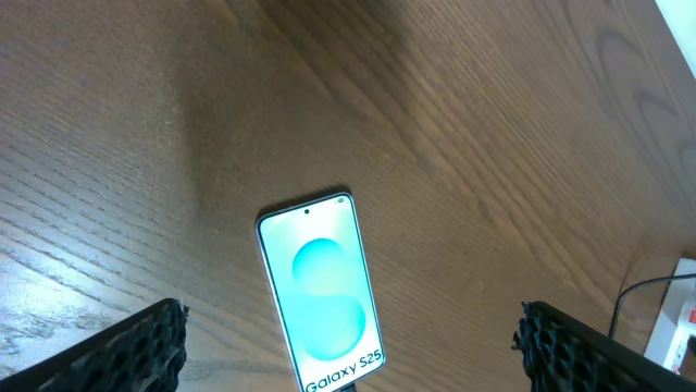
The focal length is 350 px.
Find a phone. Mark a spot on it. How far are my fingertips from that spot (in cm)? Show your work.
Where the fingertips would meet: at (347, 322), depth ≈ 9.5 cm
Phone: at (310, 243), depth ≈ 24.3 cm
Ahead = object depth - fingertip depth = 24.3 - 9.5 = 14.8 cm
Right of the fingertips ≈ -2.7 cm
Down from the fingertips ≈ -0.2 cm
Distance = √(ahead² + right² + down²) = √(14.8² + (-2.7)² + (-0.2)²) = 15.0 cm
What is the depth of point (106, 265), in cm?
19.7
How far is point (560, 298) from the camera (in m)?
0.40
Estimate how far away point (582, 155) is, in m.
0.39
